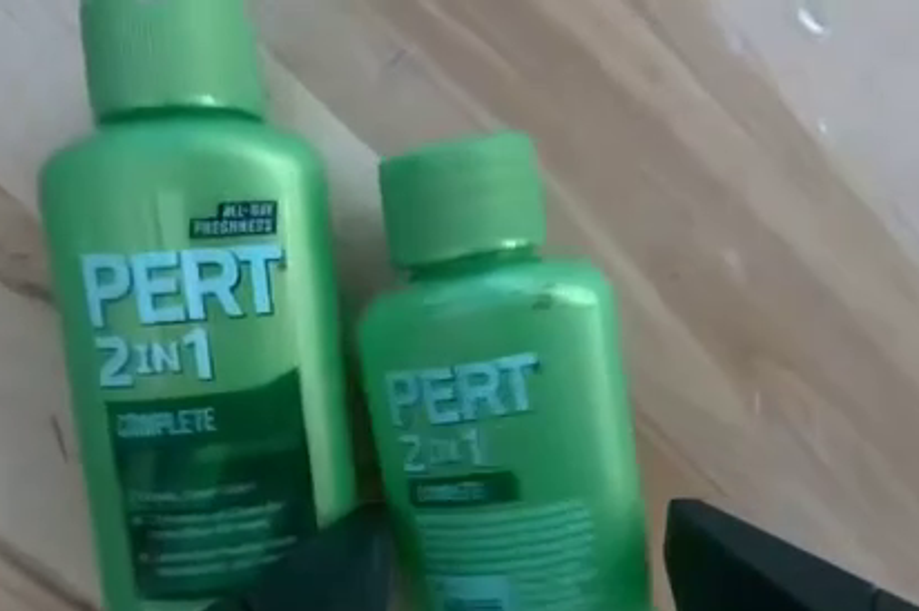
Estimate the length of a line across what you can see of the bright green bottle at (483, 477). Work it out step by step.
Real size ≈ 3.6 cm
Edge pixels: (386, 491), (634, 456)
Size in pixels = √((634 − 386)² + (491 − 456)²) = 250 px
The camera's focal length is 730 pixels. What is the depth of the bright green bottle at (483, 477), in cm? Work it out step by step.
Distance from the camera = focal length × real size / size in pixels = 730 × 3.6 / 250 = 10.5 cm
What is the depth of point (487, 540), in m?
0.099
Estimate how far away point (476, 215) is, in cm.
9.5
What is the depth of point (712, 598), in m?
0.090
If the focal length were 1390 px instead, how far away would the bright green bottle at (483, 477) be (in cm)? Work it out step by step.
Distance from the camera = focal length × real size / size in pixels = 1390 × 3.6 / 250 = 20.0 cm
